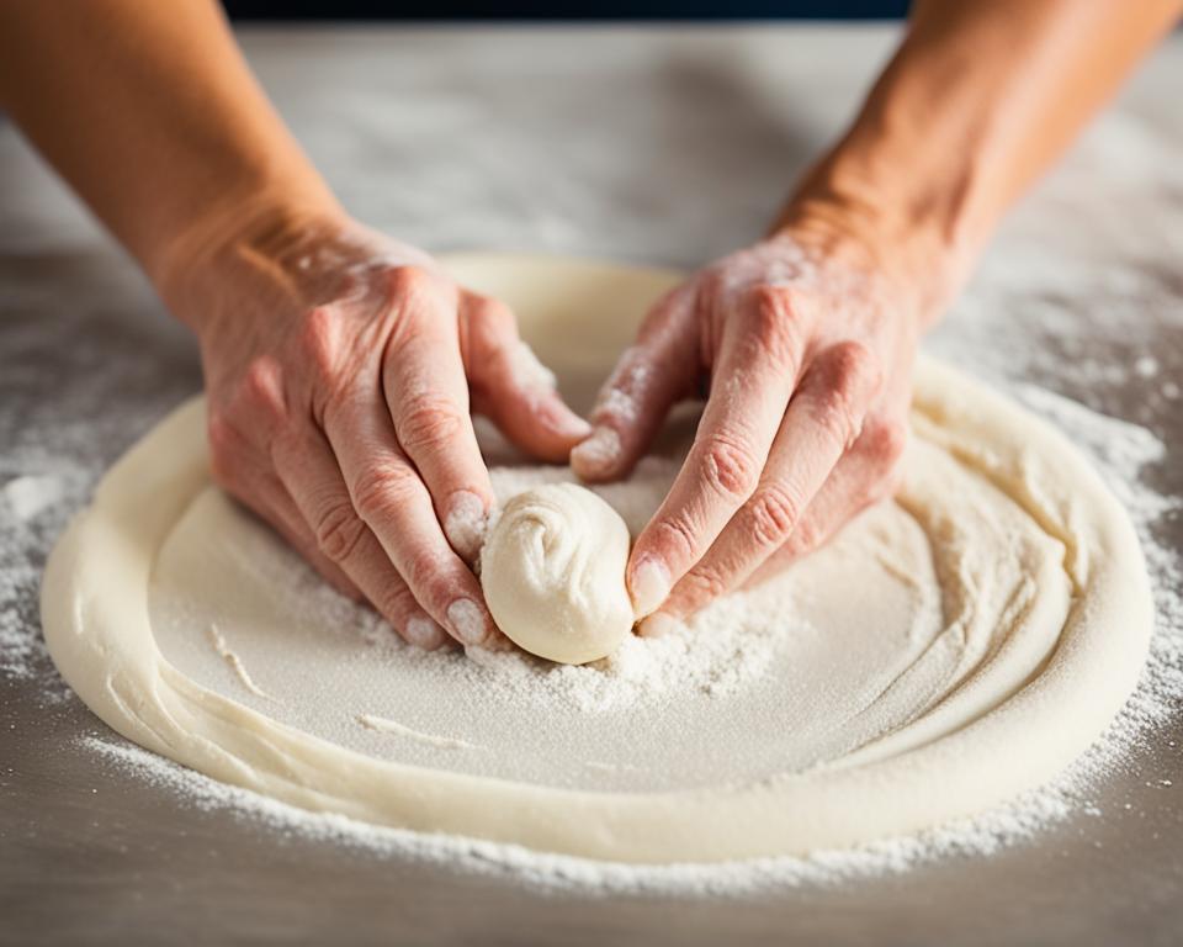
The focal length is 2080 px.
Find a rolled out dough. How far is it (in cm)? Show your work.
Position in the image: (680, 765)
Endpoints: (51, 644), (1146, 635)
Span in the image = √((1146 − 51)² + (644 − 635)²) = 1095 px
True span ≈ 39.1 cm
Distance from the camera = focal length × true span ÷ span in the image = 2080 × 39.1 ÷ 1095 = 74.3 cm
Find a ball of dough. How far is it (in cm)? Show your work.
Position in the image: (558, 573)
Endpoints: (541, 487), (577, 664)
Span in the image = √((577 − 541)² + (664 − 487)²) = 181 px
True span ≈ 6.2 cm
Distance from the camera = focal length × true span ÷ span in the image = 2080 × 6.2 ÷ 181 = 71.2 cm
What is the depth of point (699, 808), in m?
0.68
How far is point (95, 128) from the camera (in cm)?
93.8
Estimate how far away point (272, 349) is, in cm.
81.7
